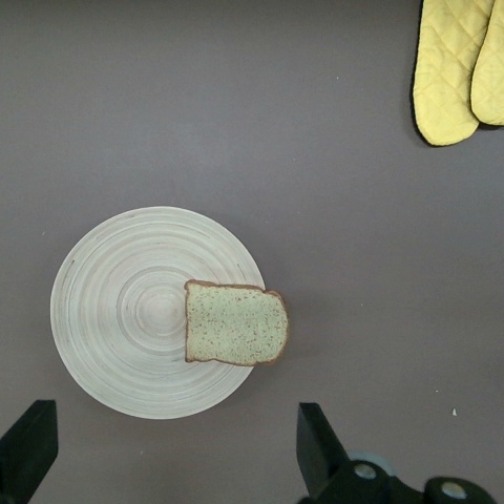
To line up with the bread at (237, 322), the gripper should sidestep right.
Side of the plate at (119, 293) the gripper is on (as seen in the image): right
